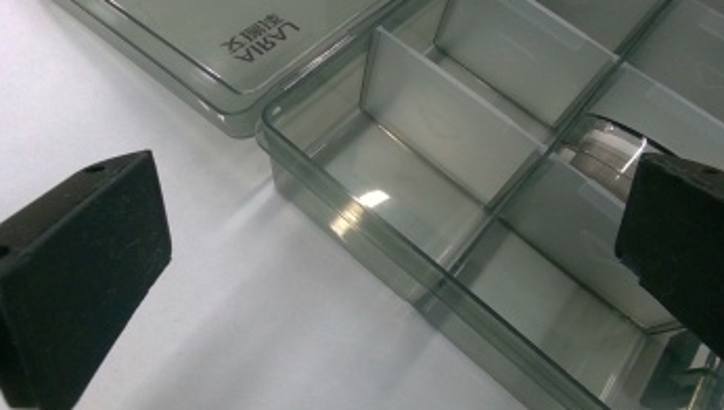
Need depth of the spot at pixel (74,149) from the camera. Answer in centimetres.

15.6 cm

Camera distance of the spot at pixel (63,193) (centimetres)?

6.8 cm

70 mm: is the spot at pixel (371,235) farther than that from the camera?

Yep

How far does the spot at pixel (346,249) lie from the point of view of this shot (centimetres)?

15.0 cm

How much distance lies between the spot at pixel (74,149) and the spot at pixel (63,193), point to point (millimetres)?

105 mm

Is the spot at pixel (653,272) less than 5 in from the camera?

Yep

